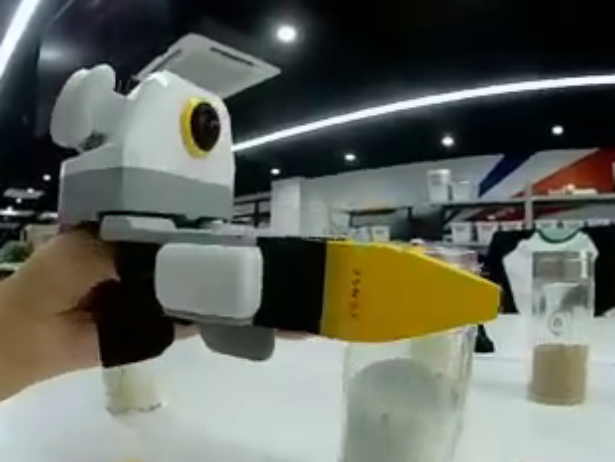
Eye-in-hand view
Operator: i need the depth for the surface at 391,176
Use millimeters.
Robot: 5663
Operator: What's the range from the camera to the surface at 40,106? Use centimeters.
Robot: 94.6
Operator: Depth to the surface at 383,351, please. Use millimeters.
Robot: 128
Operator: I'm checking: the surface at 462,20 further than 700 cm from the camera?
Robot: nope
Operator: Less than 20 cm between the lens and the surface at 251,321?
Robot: yep
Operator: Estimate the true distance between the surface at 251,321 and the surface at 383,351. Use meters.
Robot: 0.043
